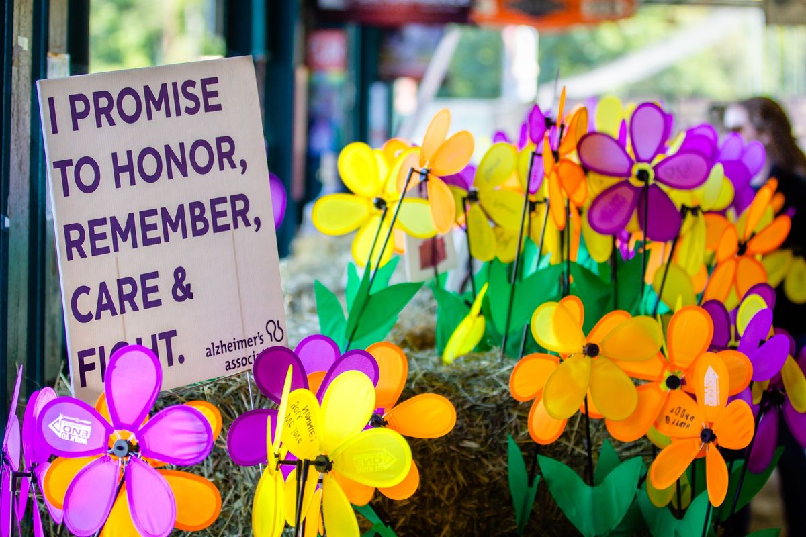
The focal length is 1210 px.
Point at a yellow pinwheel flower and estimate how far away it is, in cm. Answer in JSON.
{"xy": [592, 358], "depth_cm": 214.7}
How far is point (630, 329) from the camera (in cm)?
212.6
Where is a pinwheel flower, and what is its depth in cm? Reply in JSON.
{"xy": [705, 431], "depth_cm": 209.5}
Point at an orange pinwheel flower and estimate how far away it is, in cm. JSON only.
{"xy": [400, 419], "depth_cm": 202.3}
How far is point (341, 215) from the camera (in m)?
2.564
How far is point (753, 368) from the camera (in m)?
2.170
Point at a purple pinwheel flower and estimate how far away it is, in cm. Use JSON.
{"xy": [303, 374], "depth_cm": 198.3}
